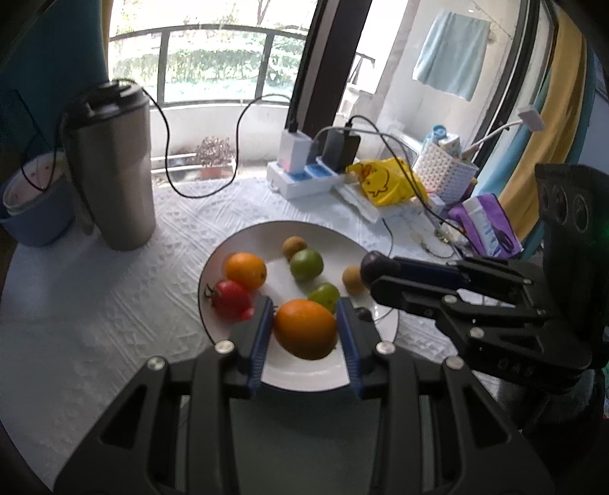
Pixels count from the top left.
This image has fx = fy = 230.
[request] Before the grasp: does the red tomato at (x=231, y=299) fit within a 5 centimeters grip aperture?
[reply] Yes.
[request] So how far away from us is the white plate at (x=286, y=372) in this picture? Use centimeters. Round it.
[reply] About 16 centimeters from the camera.
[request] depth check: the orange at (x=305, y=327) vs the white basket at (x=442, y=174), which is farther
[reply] I think the white basket.
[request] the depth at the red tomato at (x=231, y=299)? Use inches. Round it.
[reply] Its depth is about 7 inches.
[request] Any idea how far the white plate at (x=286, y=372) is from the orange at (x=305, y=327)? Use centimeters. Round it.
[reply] approx 8 centimeters
